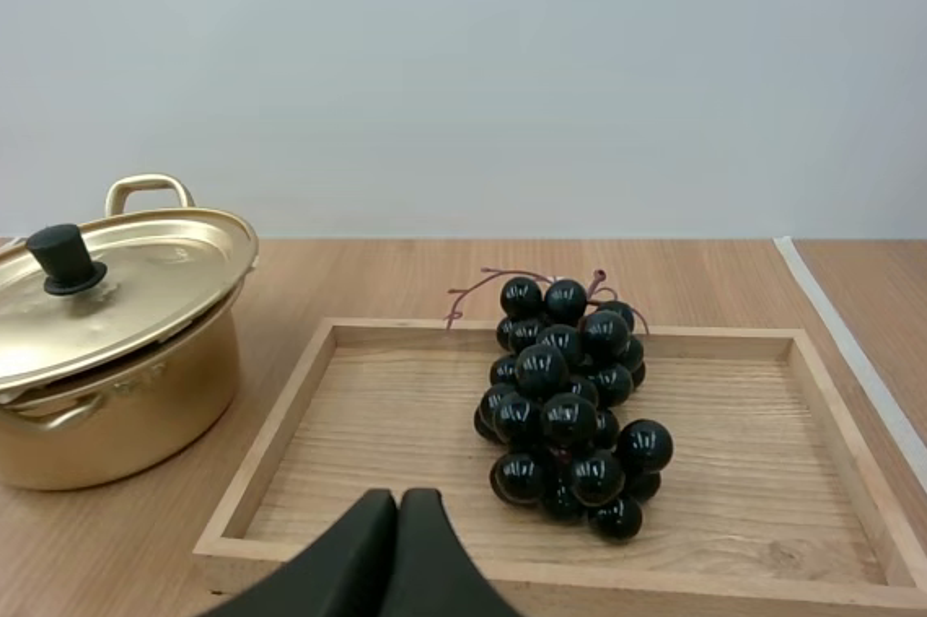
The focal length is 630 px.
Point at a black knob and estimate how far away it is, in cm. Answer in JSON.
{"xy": [61, 249], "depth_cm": 27.9}
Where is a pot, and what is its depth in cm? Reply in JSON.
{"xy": [93, 355], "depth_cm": 24.4}
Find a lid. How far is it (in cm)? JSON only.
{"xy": [41, 311], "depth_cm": 27.8}
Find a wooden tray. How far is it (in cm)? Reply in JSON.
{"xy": [777, 536], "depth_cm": 24.2}
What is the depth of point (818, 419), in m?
0.286
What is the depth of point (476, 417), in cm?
28.4
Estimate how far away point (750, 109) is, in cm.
40.3
